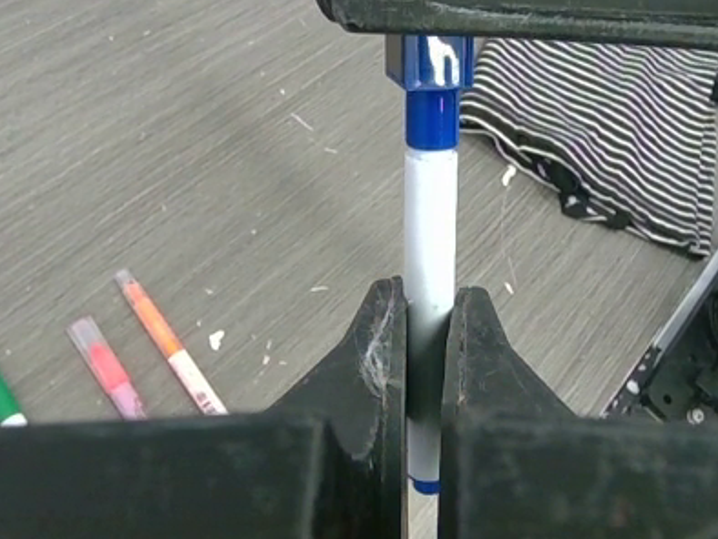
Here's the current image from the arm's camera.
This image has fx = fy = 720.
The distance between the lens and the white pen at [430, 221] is one hundred nineteen millimetres.
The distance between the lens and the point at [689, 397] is four hundred fifty-four millimetres.
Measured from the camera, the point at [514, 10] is ninety-six millimetres away.
